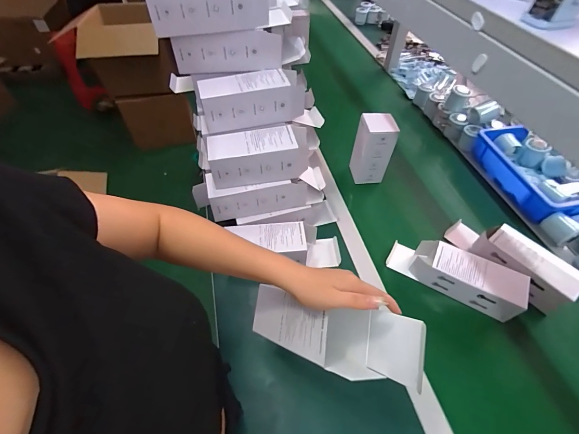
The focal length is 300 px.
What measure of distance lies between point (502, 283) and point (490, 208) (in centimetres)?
32.0

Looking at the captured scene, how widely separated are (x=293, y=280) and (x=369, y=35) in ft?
4.983

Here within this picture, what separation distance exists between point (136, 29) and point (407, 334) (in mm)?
1813

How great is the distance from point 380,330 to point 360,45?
54.08 inches

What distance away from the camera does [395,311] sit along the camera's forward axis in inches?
13.68

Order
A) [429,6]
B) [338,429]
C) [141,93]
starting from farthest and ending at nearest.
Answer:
[141,93] > [338,429] > [429,6]

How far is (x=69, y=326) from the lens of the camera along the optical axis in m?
0.180

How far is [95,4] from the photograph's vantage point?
1.816 metres

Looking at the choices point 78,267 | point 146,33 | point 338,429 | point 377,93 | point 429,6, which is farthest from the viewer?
point 146,33

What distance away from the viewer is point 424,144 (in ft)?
3.055

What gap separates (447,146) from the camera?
0.910 meters

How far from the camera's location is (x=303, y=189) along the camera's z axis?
61.0 cm

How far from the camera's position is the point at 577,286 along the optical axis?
1.747 feet

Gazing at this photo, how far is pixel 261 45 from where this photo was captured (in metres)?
0.541

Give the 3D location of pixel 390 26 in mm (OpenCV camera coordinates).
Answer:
(490, -924, 1443)

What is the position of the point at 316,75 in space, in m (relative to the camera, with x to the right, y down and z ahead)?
(0.122, -0.633, 1.330)

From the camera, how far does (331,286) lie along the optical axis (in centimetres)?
32.6

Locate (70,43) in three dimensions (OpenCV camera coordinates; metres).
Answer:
(-1.539, -1.225, 2.095)

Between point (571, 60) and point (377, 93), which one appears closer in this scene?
point (571, 60)

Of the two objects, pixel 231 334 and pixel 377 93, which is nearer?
pixel 231 334

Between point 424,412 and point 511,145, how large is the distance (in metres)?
0.734

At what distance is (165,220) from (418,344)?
321 mm

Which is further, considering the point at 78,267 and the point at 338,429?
the point at 338,429
